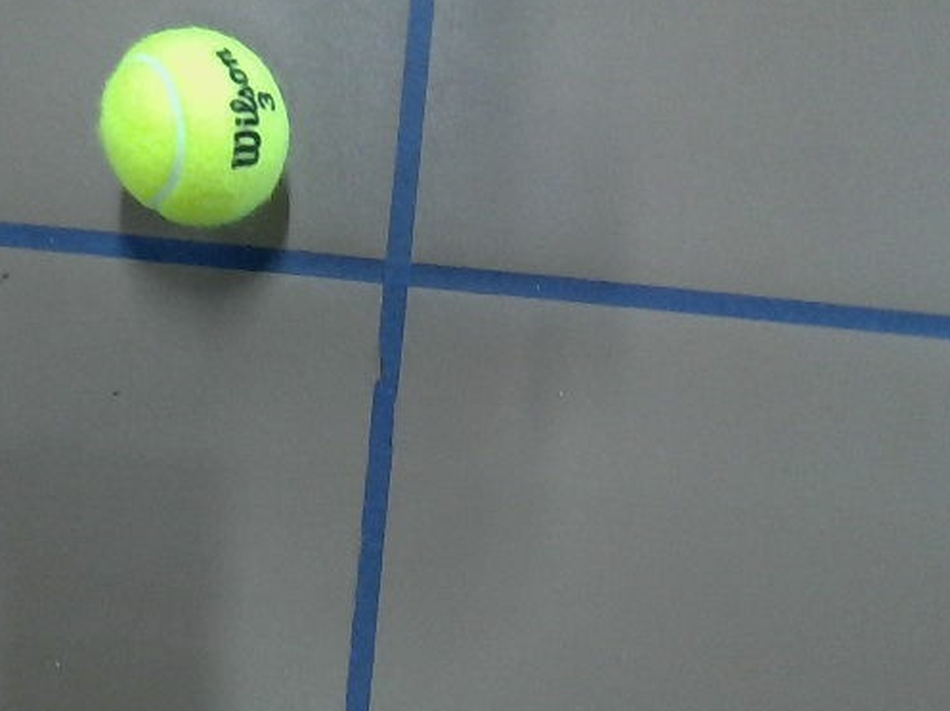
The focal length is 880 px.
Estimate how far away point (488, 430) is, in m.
0.366
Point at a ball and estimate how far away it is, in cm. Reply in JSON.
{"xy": [195, 132], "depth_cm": 29.8}
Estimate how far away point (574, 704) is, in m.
0.367
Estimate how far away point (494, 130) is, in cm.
36.5
